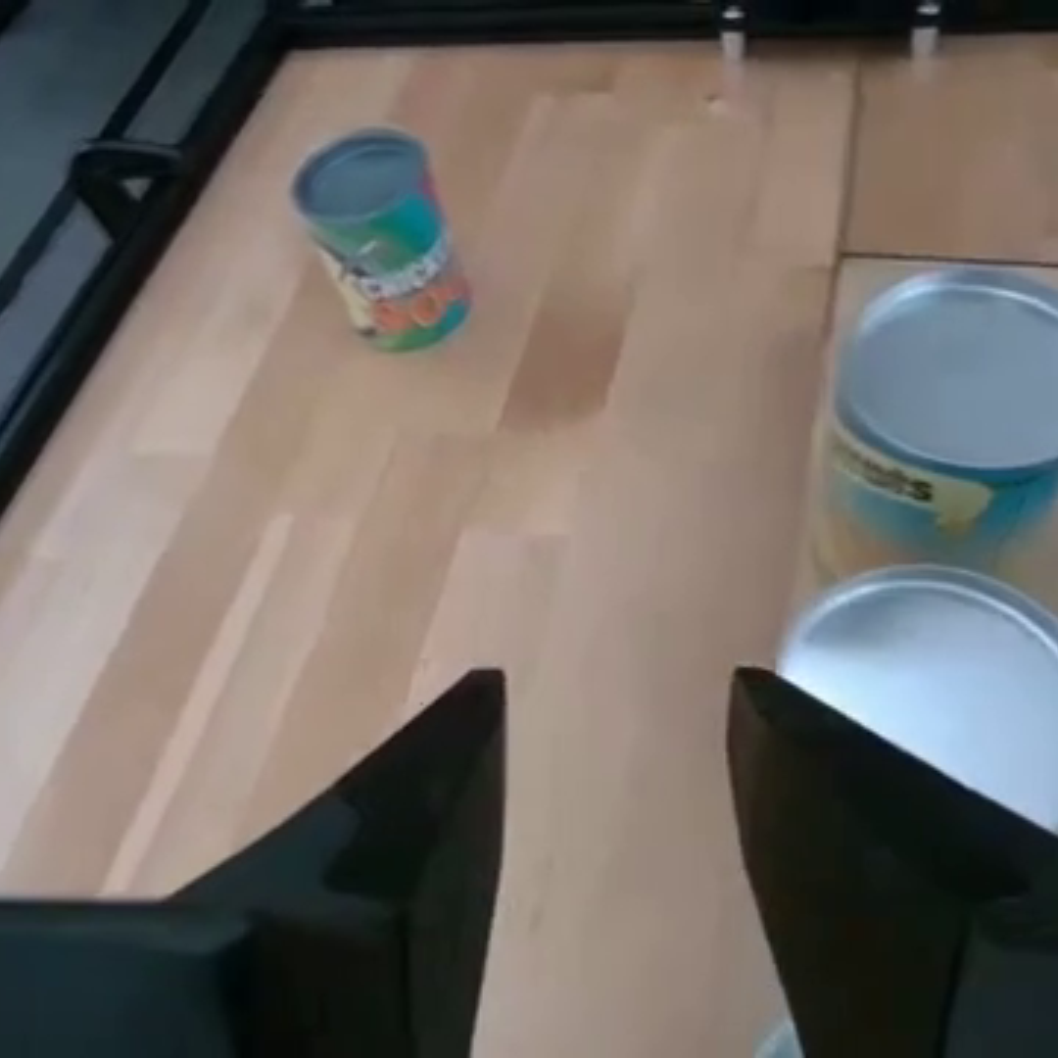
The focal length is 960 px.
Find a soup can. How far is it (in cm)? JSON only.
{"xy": [362, 177], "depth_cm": 44.2}
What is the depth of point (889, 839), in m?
0.068
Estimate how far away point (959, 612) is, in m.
0.213
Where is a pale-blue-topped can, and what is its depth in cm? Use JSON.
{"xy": [977, 362], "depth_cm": 25.0}
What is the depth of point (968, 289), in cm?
26.0
